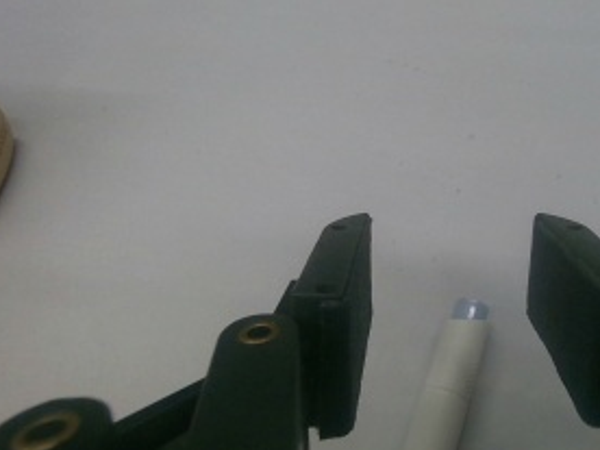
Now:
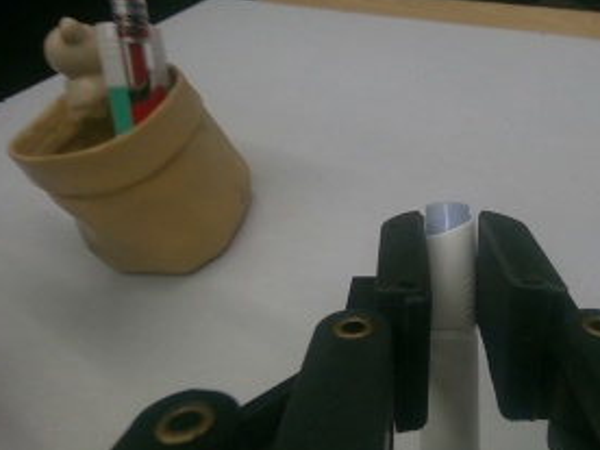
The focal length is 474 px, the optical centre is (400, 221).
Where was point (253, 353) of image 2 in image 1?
[40, 322]
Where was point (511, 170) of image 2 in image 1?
[322, 63]
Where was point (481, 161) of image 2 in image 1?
[289, 60]
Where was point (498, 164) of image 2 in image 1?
[308, 59]
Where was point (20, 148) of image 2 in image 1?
out of view
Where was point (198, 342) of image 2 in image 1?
out of view
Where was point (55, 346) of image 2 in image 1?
out of view
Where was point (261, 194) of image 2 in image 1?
[32, 140]
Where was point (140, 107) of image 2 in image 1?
out of view
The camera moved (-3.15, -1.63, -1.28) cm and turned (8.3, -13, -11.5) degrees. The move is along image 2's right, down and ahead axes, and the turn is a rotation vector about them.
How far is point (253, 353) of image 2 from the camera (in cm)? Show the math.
In image 1: (40, 322)
Lens distortion: small
Corrected for the turn = (40, 322) rotated by (-8.3, 13, 11.5) degrees = (162, 320)
Shift in x = 162 - 253 = -91 px
Pixels from centre = 162 - 400 = -238 px
Depth = (focal length * move right - pixels from centre * move ahead) / shift = (474 * (-3.15) - (-238) * (-1.28)) / (-91) = (-1493.1 - 304.64) / (-91) = -1797.74 / (-91) = 19.8 cm
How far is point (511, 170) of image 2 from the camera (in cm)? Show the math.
In image 1: (322, 63)
Lens distortion: small
Corrected for the turn = (322, 63) rotated by (-8.3, 13, 11.5) degrees = (456, 135)
Shift in x = 456 - 511 = -55 px
Pixels from centre = 456 - 400 = 56 px
Depth = (focal length * move right - pixels from centre * move ahead) / shift = (474 * (-3.15) - 56 * (-1.28)) / (-55) = (-1493.1 - (-71.68)) / (-55) = -1421.42 / (-55) = 25.8 cm
